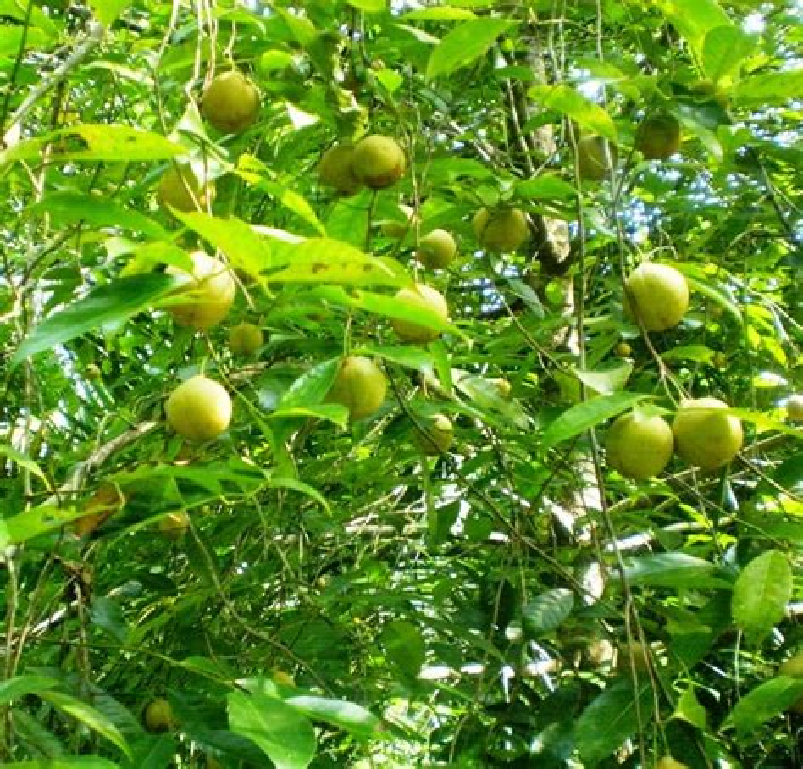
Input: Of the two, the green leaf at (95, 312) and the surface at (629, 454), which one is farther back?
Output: surface at (629, 454)
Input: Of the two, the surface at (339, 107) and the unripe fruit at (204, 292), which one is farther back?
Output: surface at (339, 107)
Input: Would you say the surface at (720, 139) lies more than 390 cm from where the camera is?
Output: no
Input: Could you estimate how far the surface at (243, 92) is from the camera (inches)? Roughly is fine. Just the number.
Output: 69
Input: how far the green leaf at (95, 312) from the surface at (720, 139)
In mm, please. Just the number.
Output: 767
